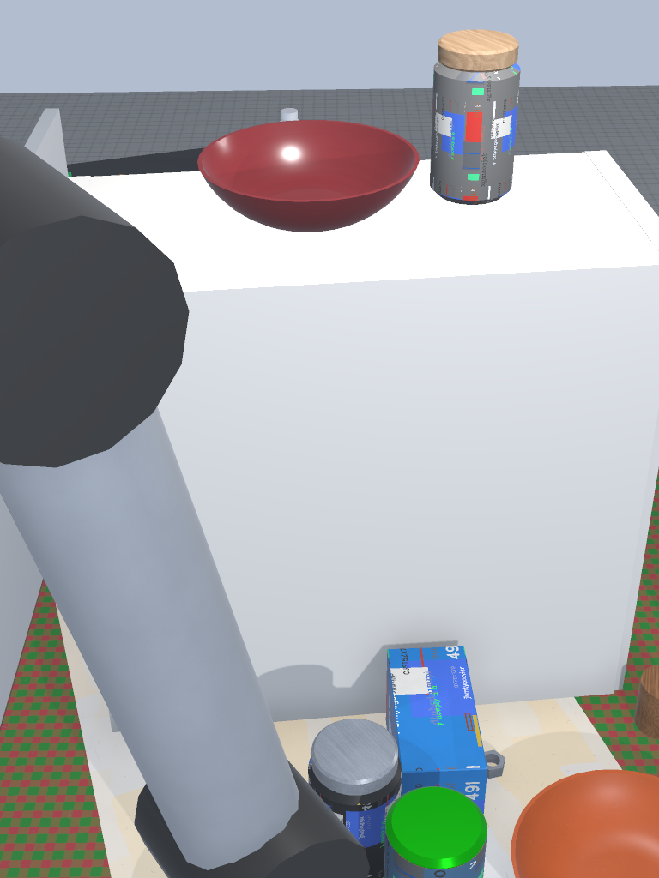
the spot at (111, 199) distance from viewpoint (m): 0.956
the jar at (358, 780) depth (m): 0.856
the spot at (354, 855) depth estimate (m): 0.776
the spot at (315, 482) distance to camera (m): 0.922
the bowl at (308, 172) → the spot at (578, 389) length (m): 0.267
lens-to-bowl at (308, 172) distance (m): 0.969
depth to the box at (435, 720) (m): 0.943
